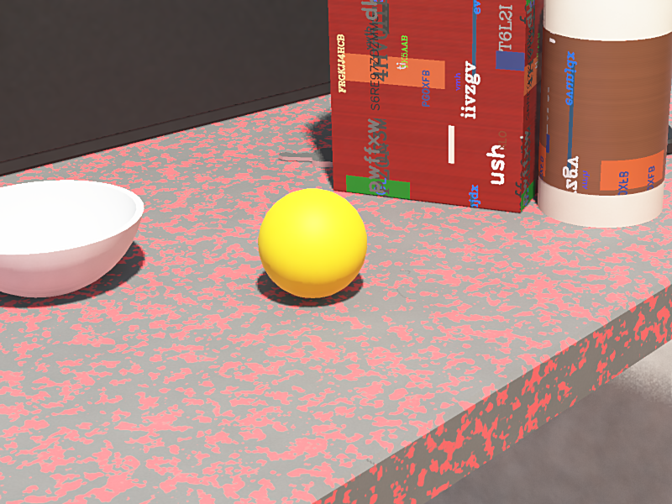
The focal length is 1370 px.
(1) Where along the depth axis is pixel (127, 241), counting from the camera?
Solution: 545 mm
(2) Find the depth of the laptop at pixel (148, 70).
Solution: 717 mm
(3) What distance is the bowl at pixel (63, 225) from the camera at?
Solution: 590 mm
(4) depth of pixel (11, 171)
Solution: 688 mm
(5) pixel (418, 165) further from lens than pixel (499, 396)
Solution: yes
(6) What's the z-distance of the ball at pixel (312, 243) from the camera?
Solution: 516 mm
(7) Is the camera closer to pixel (144, 221) than to pixel (569, 328)?
Solution: no
